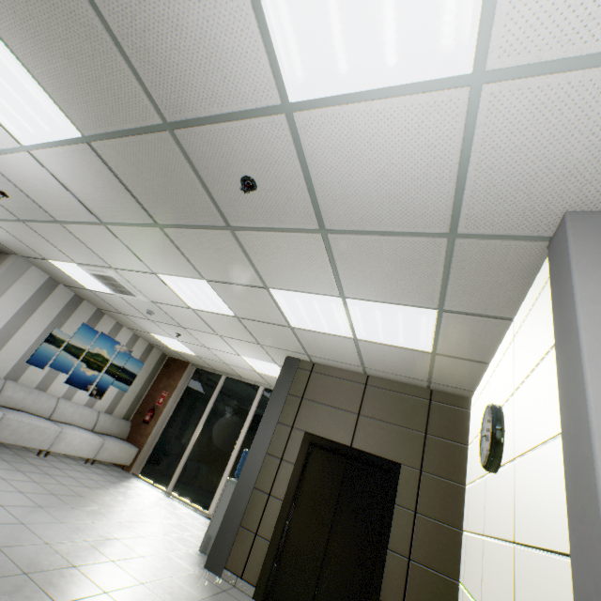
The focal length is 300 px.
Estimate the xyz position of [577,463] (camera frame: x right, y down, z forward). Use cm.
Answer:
(114, 67, 124)

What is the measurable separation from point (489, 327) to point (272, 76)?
9.16 ft

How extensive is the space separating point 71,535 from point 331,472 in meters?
3.36

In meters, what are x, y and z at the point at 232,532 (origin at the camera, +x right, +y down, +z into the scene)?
(-0.99, 3.37, 4.36)

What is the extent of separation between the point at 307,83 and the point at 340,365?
4326mm

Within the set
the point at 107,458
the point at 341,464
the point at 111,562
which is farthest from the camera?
the point at 107,458

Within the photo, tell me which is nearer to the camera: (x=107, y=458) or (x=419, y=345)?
(x=419, y=345)

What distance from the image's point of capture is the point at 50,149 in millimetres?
2930

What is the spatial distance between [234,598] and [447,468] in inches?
124

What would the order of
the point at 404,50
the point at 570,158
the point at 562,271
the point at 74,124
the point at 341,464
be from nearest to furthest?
the point at 404,50 → the point at 570,158 → the point at 562,271 → the point at 74,124 → the point at 341,464

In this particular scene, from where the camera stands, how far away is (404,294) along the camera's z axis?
116 inches

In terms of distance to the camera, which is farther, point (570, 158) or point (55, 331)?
point (55, 331)

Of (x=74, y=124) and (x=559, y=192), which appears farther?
(x=74, y=124)

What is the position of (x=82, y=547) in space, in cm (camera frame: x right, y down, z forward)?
(-251, 283, 345)

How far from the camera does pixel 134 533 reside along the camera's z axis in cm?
439

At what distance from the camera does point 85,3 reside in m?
1.70

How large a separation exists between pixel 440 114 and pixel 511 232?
3.11ft

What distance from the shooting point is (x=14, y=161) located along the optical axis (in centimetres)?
331

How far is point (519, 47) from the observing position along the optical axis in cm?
127

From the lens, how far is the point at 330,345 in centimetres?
462

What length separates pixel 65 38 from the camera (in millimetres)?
1916

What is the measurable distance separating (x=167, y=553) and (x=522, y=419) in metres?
4.81

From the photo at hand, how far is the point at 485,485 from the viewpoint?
290cm
